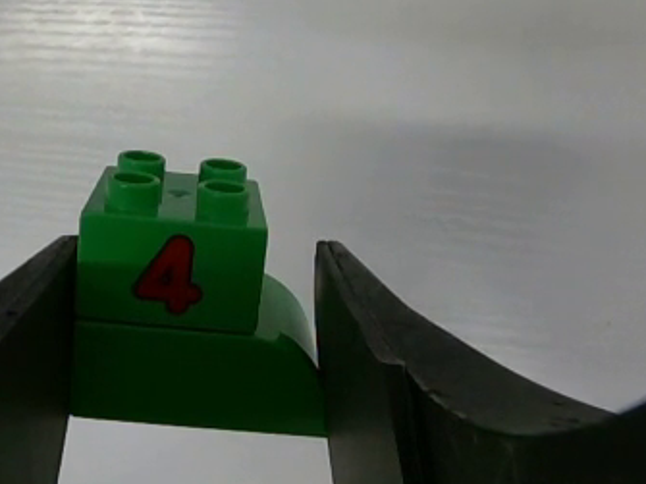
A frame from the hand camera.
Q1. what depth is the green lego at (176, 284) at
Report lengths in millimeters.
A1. around 124mm

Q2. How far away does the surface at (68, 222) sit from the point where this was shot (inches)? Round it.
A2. around 12in

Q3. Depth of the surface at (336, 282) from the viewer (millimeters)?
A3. around 119mm

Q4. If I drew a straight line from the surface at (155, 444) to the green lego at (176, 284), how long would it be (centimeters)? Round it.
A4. around 22cm

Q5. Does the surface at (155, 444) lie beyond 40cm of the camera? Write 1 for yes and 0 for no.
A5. 0

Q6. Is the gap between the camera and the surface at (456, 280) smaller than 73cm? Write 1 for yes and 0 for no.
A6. 1

